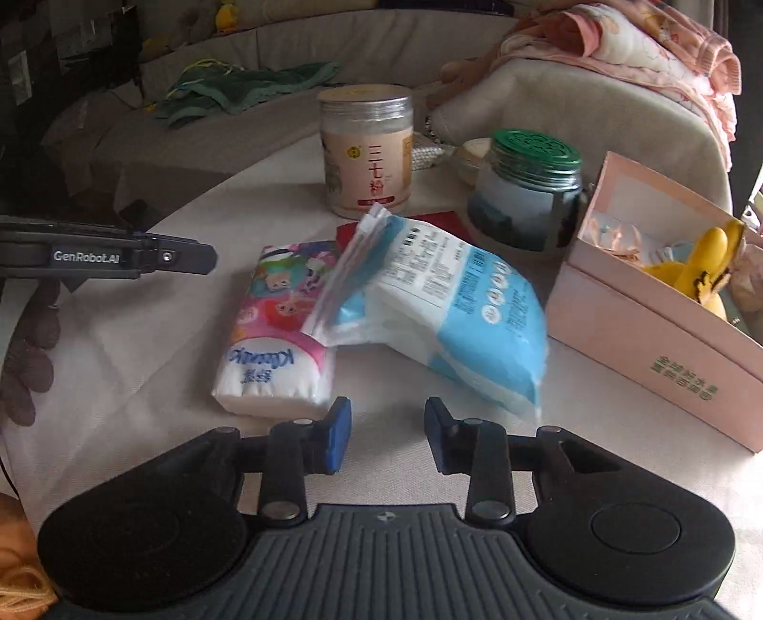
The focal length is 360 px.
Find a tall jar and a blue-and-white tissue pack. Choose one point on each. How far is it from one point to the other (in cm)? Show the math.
Tall jar: at (366, 148), depth ≈ 23.5 cm
Blue-and-white tissue pack: at (444, 305), depth ≈ 15.1 cm
Offset in the image plane ≈ 12.5 cm
Depth offset = 23.5 - 15.1 = 8.4 cm
Straight-line distance = √(offset in the image plane² + depth offset²) = √(12.5² + 8.4²) = 15.1 cm
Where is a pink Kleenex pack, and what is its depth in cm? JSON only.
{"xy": [277, 334], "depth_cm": 16.9}
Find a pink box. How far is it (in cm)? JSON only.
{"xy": [668, 329], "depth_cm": 14.1}
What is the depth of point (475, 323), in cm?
14.9
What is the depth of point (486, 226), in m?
0.235
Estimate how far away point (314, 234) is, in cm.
27.3
